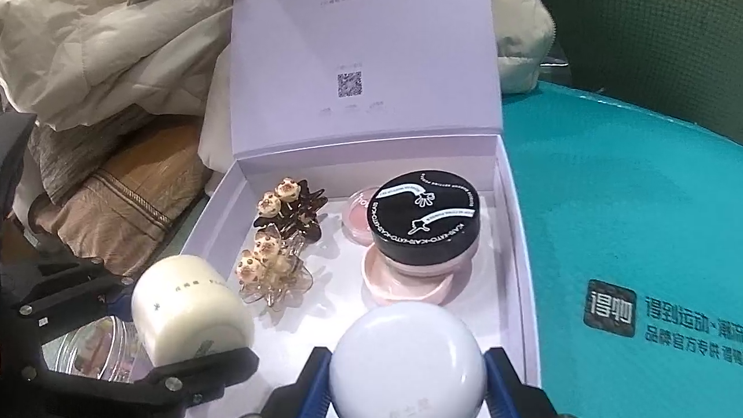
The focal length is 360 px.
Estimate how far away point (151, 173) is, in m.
0.306
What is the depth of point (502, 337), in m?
0.212
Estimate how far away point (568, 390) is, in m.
0.190
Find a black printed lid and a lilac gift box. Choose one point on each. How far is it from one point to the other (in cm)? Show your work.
Black printed lid: at (424, 217), depth ≈ 20.7 cm
Lilac gift box: at (363, 76), depth ≈ 24.8 cm
Gap across the image ≈ 12.4 cm
Depth gap = 24.8 - 20.7 = 4.1 cm
Straight-line distance = √(gap across the image² + depth gap²) = √(12.4² + 4.1²) = 13.1 cm
